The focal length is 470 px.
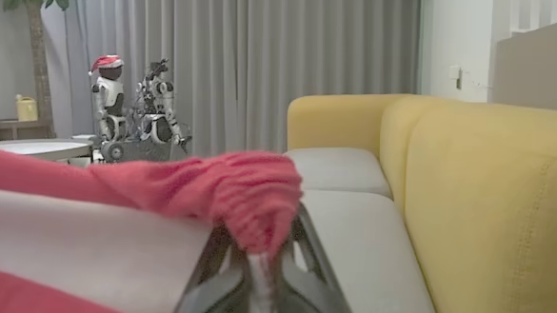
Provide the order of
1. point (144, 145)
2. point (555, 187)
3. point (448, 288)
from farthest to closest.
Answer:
point (144, 145), point (448, 288), point (555, 187)

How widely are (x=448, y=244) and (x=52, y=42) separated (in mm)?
3837

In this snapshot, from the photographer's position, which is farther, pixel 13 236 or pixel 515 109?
pixel 515 109

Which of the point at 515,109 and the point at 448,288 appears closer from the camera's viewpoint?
the point at 448,288

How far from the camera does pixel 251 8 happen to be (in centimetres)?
387.5

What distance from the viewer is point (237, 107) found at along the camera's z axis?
13.060 ft

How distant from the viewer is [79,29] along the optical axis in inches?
161.68

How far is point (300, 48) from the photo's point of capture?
3855 millimetres

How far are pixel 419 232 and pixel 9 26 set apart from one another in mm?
3401

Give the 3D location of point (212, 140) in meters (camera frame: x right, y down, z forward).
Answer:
(-0.569, -0.139, 4.038)

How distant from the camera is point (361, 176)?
6.741 ft

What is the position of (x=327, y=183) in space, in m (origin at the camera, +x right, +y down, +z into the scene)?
(0.196, 0.109, 1.912)

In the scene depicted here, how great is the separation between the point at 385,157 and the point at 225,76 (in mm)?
2030

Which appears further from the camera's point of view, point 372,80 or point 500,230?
point 372,80

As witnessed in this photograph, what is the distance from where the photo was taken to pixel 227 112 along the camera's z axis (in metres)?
3.995

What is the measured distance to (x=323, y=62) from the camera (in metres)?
3.840

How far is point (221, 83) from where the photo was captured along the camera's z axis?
3.974 meters

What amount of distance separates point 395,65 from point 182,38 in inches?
69.69

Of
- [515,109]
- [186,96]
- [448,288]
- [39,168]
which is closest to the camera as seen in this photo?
[39,168]

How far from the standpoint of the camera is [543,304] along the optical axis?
0.557m

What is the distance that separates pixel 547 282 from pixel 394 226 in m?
0.770

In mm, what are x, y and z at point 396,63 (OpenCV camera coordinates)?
(923, -731, 3752)

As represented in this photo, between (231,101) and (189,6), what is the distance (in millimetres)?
864
